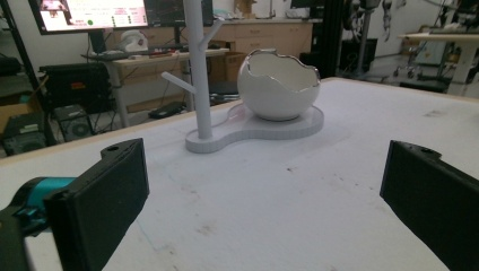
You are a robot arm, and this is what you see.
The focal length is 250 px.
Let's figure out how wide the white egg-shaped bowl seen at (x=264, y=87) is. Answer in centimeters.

12.5

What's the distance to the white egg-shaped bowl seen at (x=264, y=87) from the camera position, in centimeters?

35.6

